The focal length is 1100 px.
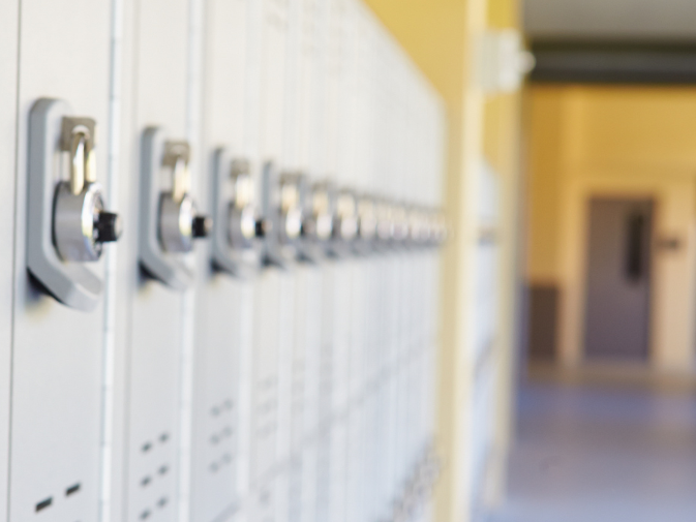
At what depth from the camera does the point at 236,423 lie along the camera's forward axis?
1393 mm

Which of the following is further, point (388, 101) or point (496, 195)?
point (496, 195)

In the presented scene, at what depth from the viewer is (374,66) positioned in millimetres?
2369

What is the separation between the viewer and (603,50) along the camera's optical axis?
11499 mm

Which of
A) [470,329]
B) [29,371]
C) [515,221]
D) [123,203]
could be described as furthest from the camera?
[515,221]

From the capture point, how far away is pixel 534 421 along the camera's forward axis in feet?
35.1

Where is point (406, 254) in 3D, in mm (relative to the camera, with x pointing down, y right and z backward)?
(-17, 161, -3056)

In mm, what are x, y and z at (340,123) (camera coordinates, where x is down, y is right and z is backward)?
(-254, -14, -2033)

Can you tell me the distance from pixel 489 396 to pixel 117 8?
611 centimetres

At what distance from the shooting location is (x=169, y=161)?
0.99 metres

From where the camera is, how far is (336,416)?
6.88ft

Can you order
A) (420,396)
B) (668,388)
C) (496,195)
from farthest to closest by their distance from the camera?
(668,388) > (496,195) > (420,396)

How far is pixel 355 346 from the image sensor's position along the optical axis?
2.27 metres

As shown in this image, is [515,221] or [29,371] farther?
[515,221]

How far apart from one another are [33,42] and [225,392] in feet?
2.24

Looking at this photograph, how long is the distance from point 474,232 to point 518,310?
7.04 meters

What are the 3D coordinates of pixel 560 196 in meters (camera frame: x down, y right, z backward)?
(-0.92, 3.02, -16.05)

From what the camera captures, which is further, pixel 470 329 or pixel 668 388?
pixel 668 388

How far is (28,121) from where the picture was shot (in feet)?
2.41

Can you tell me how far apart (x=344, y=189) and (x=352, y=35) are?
302 millimetres

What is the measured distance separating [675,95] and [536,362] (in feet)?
13.9

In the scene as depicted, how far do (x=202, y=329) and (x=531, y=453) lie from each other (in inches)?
326

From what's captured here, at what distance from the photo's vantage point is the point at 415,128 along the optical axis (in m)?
3.09
